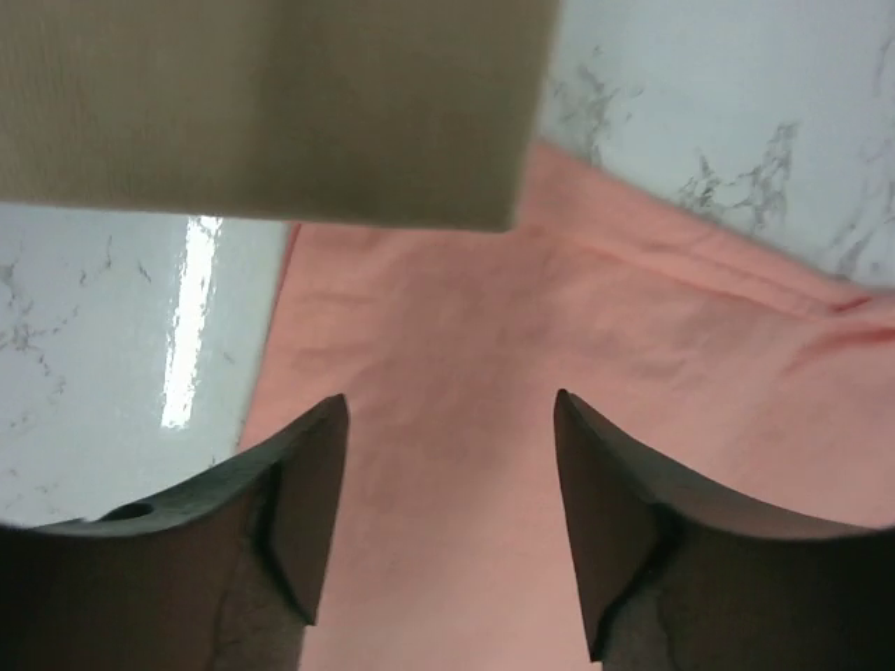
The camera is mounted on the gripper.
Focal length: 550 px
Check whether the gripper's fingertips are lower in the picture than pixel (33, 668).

nope

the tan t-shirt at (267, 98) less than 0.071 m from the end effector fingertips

nope

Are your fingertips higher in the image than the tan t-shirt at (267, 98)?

nope

